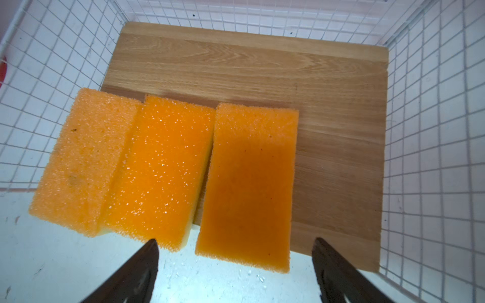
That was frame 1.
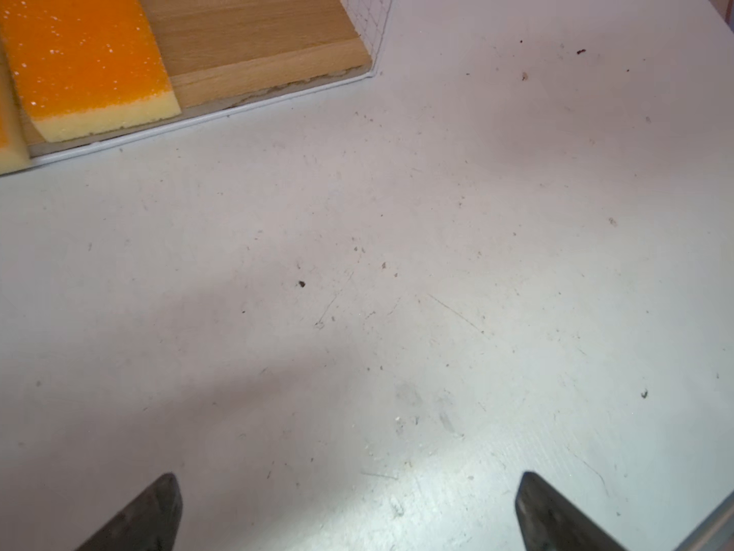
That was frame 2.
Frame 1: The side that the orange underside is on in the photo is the left.
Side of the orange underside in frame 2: left.
